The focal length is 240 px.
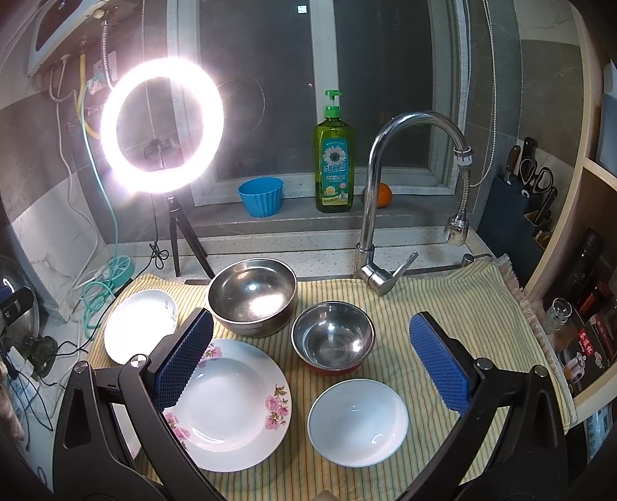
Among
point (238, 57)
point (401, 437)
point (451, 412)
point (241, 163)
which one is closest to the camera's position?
point (401, 437)

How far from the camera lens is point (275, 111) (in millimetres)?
528

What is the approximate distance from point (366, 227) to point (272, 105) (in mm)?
389

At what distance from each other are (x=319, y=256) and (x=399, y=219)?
215mm

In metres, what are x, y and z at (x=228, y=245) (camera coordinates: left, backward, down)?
(0.203, -0.576, 0.002)

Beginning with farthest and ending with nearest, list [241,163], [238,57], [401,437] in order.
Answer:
[241,163], [238,57], [401,437]

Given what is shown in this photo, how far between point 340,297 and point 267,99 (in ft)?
1.61

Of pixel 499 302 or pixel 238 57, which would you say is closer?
pixel 499 302

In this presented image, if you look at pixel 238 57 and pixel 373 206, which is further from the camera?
pixel 238 57

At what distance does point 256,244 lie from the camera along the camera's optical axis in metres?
0.57

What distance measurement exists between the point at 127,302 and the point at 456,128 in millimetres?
674

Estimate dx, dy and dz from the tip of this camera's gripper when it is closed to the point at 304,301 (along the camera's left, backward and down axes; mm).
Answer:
(10, -288, 65)

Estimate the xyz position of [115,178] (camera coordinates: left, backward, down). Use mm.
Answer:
(522, -466, -178)

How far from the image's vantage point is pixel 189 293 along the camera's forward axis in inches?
17.27

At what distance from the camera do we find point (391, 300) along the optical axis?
40.0 cm

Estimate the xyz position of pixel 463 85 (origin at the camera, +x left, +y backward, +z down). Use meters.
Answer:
(-0.412, -0.429, -0.425)

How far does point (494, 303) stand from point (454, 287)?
0.09 meters

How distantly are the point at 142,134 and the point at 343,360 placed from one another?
1.898 ft

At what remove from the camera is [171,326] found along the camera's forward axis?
364mm

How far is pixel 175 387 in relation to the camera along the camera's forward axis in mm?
68

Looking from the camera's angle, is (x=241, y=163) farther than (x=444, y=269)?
Yes

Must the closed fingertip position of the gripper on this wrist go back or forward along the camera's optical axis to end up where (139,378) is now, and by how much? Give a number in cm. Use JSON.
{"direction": "back", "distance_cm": 7.4}

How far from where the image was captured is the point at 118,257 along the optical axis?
1.816 feet

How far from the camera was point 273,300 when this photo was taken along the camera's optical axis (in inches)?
14.96

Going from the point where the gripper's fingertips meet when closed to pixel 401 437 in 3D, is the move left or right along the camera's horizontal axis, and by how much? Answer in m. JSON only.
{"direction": "right", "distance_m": 0.095}

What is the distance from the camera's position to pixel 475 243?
0.50m

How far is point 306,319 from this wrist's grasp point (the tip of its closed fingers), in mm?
208
